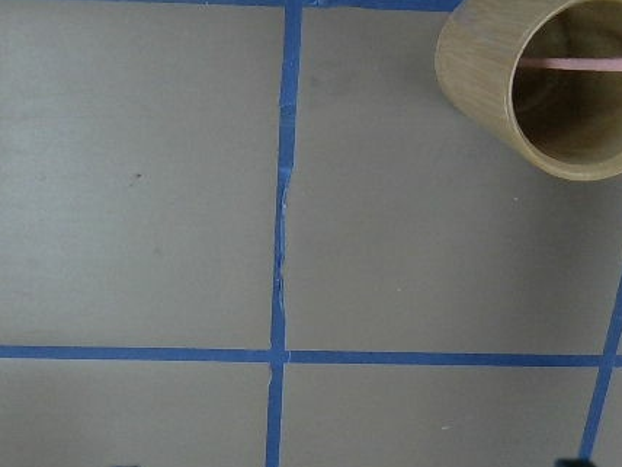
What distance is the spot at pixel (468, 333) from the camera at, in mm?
About 478 millimeters.

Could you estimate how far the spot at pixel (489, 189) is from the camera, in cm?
44.0 centimeters from the camera.

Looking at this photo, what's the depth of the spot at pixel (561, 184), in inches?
17.4 inches from the camera.

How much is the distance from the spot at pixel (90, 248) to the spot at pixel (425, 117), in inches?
I get 9.1 inches.

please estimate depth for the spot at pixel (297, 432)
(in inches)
Maybe 19.7 inches.

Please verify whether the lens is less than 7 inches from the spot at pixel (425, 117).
nope

